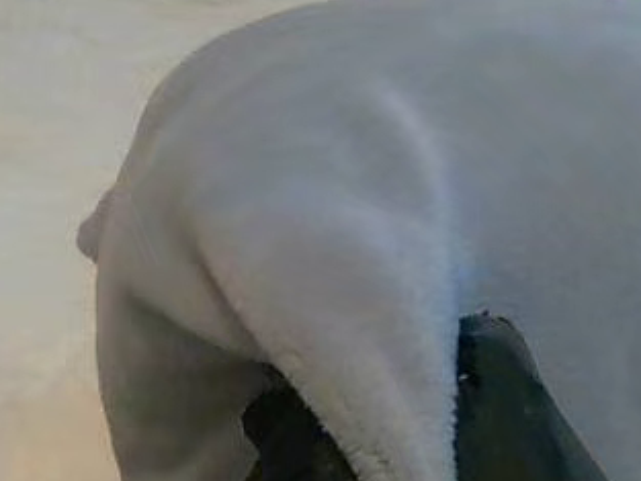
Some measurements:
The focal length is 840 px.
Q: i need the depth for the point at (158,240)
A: 10.1 centimetres
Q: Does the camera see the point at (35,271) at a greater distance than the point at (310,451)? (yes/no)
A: yes
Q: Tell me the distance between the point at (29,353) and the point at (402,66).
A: 37.7 centimetres
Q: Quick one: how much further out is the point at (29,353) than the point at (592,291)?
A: 34.9 centimetres
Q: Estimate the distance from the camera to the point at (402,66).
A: 13.1 centimetres
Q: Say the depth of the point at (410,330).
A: 6.9 centimetres
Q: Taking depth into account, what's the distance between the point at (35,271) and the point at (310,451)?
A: 48.8 centimetres
